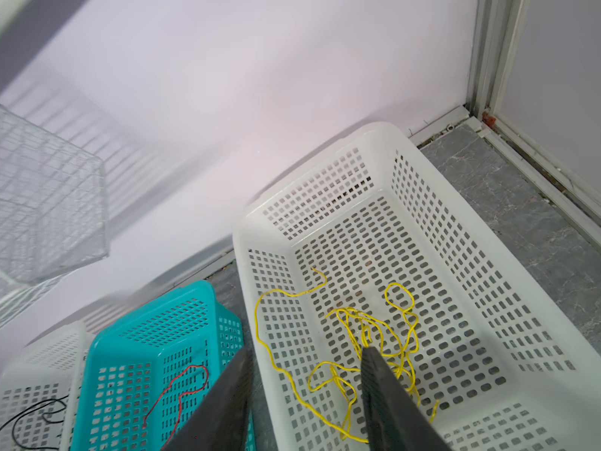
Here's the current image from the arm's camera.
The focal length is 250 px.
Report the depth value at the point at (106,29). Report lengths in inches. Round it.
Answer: 9 inches from the camera.
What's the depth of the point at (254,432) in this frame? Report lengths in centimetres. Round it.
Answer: Approximately 36 centimetres.
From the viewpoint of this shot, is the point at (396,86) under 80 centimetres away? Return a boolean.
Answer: true
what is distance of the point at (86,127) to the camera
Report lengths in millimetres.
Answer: Looks like 273 millimetres.
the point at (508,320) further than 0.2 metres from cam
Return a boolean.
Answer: true
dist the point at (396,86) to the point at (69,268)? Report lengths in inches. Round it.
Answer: Looks like 16 inches.
